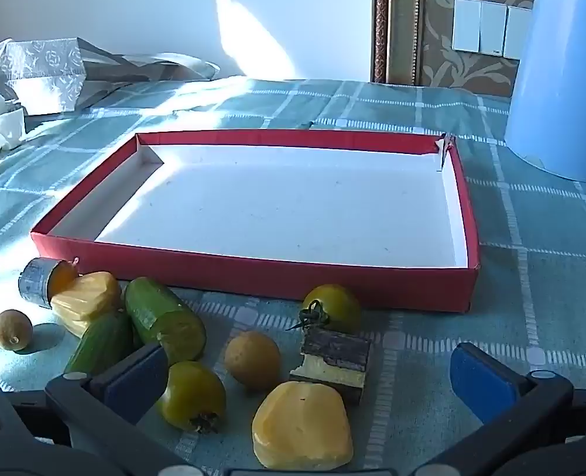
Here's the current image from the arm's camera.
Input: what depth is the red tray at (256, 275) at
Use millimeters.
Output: 262 millimeters
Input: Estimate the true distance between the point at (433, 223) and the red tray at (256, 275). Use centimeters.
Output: 15.1 centimeters
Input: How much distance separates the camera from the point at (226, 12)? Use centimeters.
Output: 78.4 centimeters
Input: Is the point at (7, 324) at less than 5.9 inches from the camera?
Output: no
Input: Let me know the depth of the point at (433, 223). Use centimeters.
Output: 32.9 centimeters
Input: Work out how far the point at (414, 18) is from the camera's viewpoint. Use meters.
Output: 0.624 meters
